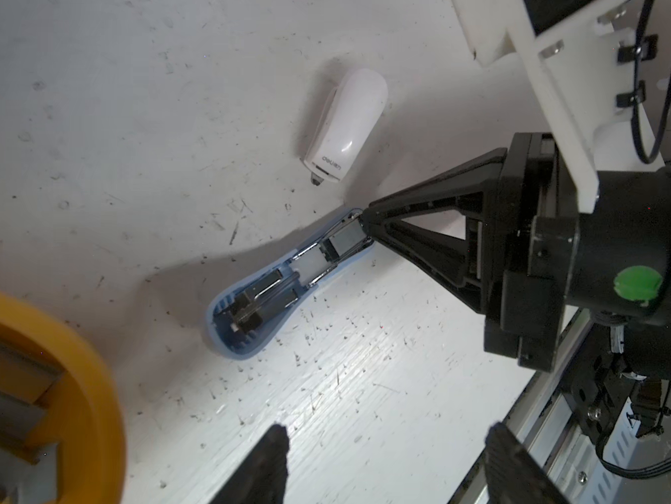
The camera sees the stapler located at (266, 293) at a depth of 169 mm.
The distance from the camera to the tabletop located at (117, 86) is 172 mm.
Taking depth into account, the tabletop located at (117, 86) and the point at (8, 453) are 141 mm apart.
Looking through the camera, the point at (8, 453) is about 135 mm away.
